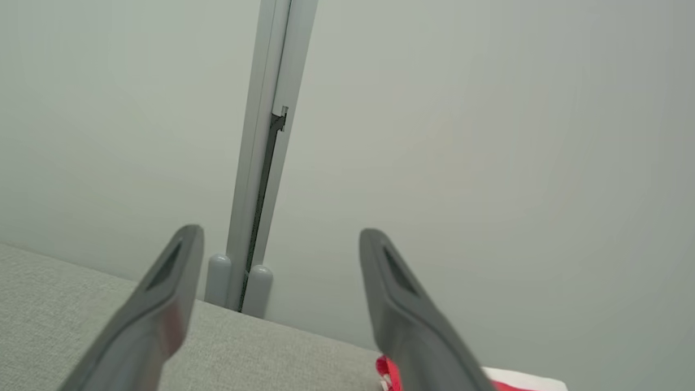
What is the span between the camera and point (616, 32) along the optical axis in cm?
49.1

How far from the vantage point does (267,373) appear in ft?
0.992

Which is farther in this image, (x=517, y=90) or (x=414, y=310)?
(x=517, y=90)

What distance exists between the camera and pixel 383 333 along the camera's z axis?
8.8 cm

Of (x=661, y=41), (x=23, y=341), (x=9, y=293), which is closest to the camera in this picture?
(x=23, y=341)

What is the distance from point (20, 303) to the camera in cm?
28.6

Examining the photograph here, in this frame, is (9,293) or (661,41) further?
(661,41)

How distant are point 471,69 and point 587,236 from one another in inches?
11.10

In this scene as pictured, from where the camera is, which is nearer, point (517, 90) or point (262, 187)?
point (517, 90)

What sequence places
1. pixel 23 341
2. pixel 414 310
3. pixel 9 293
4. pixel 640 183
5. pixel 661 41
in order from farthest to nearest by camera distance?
pixel 640 183, pixel 661 41, pixel 9 293, pixel 23 341, pixel 414 310

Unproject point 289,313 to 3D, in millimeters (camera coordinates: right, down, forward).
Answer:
(-99, 203, 673)

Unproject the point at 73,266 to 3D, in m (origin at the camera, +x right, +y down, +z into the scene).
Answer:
(-0.283, 0.072, 0.372)

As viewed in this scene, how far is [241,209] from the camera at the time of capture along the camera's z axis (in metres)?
0.608

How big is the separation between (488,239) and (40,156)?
718 millimetres

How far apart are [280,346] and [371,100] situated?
333 millimetres

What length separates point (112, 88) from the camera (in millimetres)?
546

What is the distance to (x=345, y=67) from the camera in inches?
20.52

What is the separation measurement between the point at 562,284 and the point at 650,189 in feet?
0.543

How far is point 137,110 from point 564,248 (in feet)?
2.096

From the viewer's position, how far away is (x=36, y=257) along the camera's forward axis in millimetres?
363

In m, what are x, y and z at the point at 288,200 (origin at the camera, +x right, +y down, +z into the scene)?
(-0.090, 0.006, 0.596)

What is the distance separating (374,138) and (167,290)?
489 mm

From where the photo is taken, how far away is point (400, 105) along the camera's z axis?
536 mm
